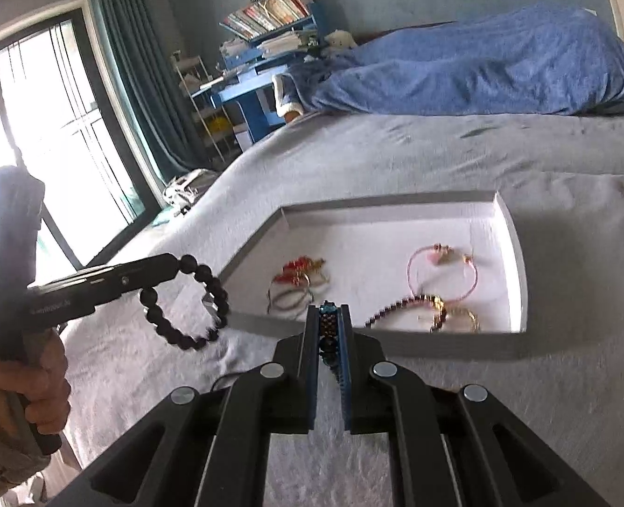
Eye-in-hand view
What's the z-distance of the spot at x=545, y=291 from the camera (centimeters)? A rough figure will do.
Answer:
Approximately 19 centimeters.
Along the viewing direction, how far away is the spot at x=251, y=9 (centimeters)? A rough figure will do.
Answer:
Its depth is about 129 centimeters.
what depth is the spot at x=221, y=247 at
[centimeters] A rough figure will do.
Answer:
Approximately 45 centimeters.
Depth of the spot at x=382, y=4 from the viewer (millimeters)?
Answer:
Close to 1164 millimeters.
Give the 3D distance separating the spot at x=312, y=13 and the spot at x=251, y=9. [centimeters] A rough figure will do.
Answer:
Roughly 41 centimeters.
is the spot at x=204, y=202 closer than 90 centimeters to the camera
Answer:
yes
